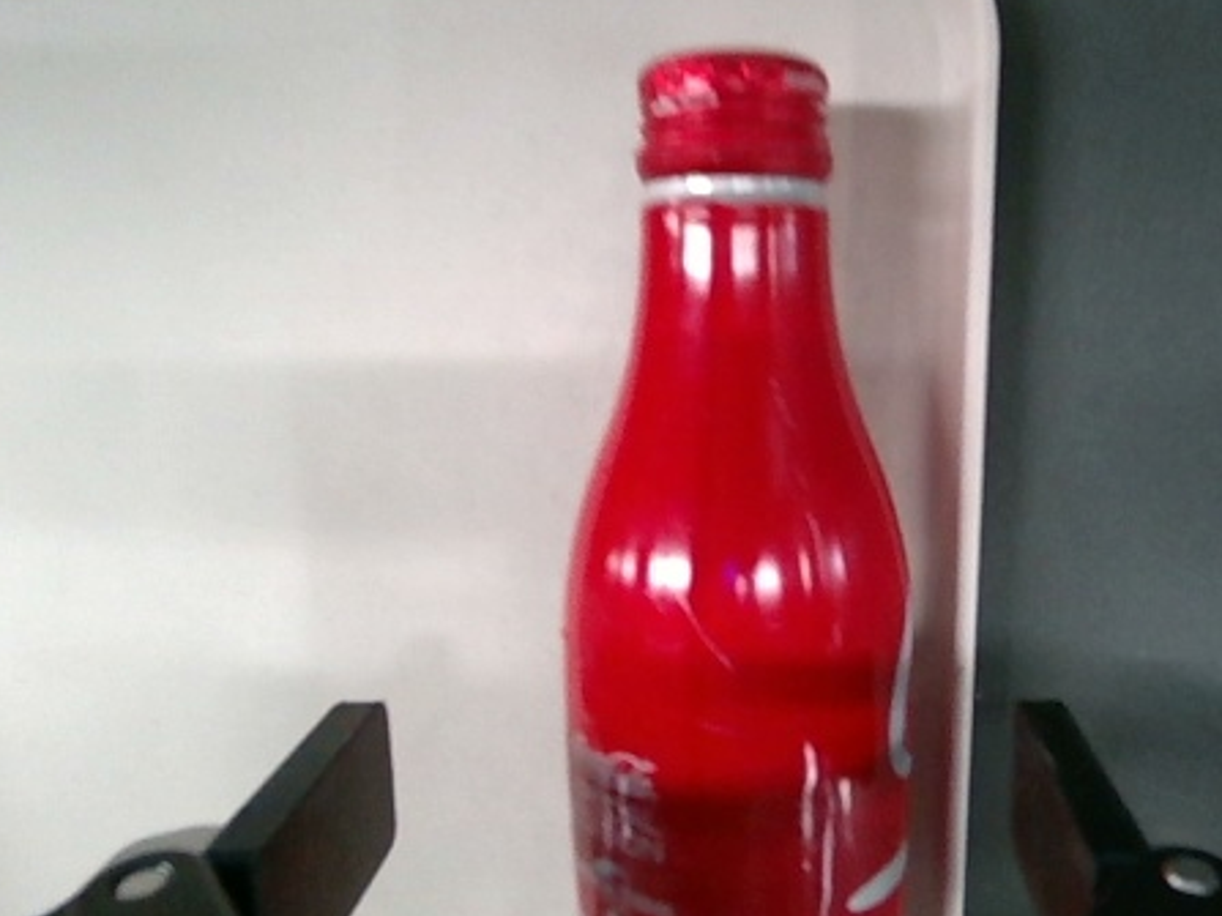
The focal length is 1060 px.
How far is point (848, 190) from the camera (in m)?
0.189
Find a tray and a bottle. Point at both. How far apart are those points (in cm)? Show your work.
Tray: pixel (282, 250), depth ≈ 20.9 cm
Bottle: pixel (744, 605), depth ≈ 14.9 cm
Gap across the image ≈ 10.9 cm
Depth gap = 20.9 - 14.9 = 6.0 cm
Straight-line distance = sqrt(gap across the image^2 + depth gap^2) = sqrt(10.9^2 + 6.0^2) = 12.4 cm
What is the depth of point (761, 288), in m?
0.157
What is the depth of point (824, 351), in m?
0.162
